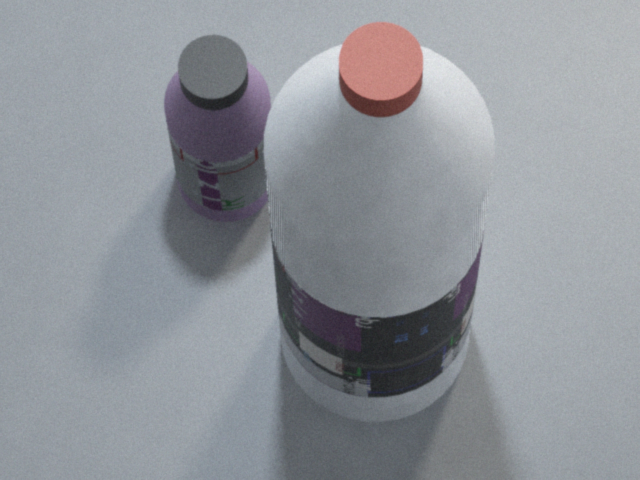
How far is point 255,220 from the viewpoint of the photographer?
1208 millimetres

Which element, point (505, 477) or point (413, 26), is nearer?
point (505, 477)

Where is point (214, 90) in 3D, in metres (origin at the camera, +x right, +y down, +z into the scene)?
(-0.045, -0.064, 1.091)

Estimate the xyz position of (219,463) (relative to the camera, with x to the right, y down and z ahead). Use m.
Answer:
(-0.046, 0.102, 1.168)

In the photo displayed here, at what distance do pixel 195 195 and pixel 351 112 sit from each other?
11.19 inches

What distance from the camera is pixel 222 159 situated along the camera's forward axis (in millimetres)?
1133

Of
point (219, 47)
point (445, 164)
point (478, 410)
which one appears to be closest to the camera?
point (445, 164)

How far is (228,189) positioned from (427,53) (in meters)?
0.22

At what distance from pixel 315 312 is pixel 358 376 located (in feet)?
0.23

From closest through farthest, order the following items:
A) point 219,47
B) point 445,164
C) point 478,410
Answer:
point 445,164, point 219,47, point 478,410

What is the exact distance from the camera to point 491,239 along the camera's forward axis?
1203 mm

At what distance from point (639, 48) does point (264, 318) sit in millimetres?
227

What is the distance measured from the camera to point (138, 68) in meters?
1.24

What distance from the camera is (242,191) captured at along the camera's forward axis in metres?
1.18

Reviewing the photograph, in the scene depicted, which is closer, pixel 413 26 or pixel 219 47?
pixel 219 47

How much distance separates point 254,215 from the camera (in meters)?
1.21

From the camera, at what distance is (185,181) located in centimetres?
117.9

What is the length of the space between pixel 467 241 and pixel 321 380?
0.17 meters

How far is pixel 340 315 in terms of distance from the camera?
1034mm

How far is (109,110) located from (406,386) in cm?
21.4

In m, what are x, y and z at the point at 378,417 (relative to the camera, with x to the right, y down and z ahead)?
(0.027, 0.081, 1.167)

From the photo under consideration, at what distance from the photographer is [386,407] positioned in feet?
3.78
